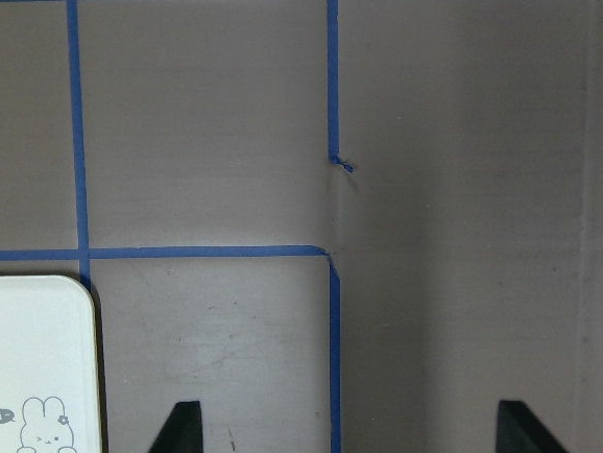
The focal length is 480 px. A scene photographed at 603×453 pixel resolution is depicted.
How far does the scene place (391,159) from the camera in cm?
45.9

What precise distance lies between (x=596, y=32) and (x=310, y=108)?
27.7cm

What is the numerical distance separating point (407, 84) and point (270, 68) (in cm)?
12.9

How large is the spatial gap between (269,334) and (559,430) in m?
0.306

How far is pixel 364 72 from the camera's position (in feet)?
1.491

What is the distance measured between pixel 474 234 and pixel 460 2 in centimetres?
21.6

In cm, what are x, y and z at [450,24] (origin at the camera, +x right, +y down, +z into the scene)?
(13.8, -18.8, 45.0)

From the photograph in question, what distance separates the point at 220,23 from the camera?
455 millimetres

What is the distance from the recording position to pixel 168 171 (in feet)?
1.527

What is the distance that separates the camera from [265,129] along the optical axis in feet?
1.511

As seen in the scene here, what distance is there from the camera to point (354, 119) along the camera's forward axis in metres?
0.457

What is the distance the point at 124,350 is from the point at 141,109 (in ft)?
0.765

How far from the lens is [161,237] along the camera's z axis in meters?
0.470

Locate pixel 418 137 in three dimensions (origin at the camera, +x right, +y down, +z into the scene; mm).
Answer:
(111, -85, 457)

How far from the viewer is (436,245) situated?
0.463 metres

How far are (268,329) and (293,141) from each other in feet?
0.601

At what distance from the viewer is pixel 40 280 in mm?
471

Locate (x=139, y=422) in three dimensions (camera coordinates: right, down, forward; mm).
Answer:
(-161, 194, 481)
